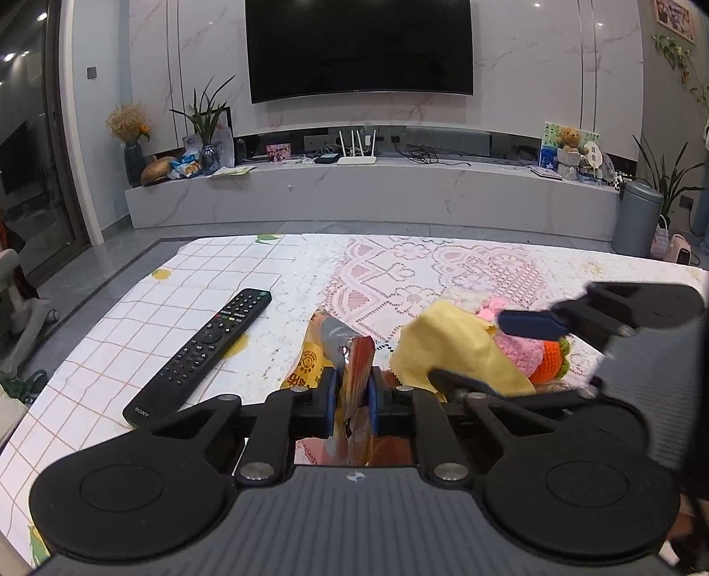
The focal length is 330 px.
[INFO] farther one between the spot at <216, 289> and the spot at <590, 211>: the spot at <590, 211>
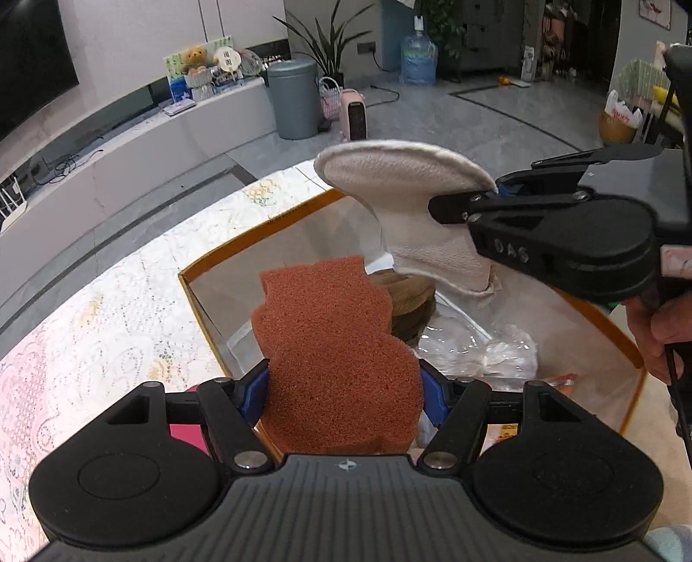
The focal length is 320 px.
[INFO] farther one between the spot at <222, 317> and the spot at <145, 164>: the spot at <145, 164>
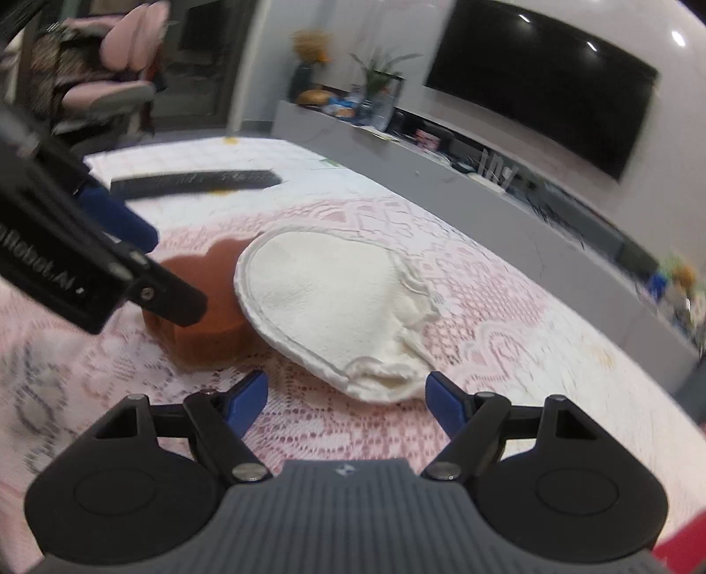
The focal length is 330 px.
[INFO] farther one between the spot at <88, 398> and the spot at <202, 407>: the spot at <88, 398>
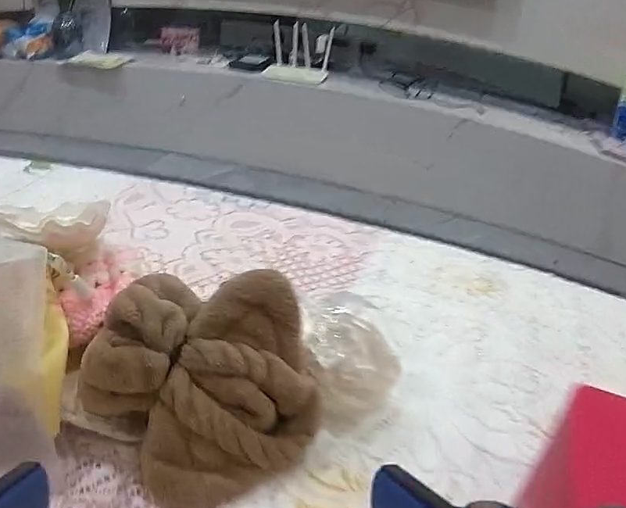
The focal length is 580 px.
[INFO] farther one between the spot at <295, 409> and the spot at <413, 13>: the spot at <413, 13>
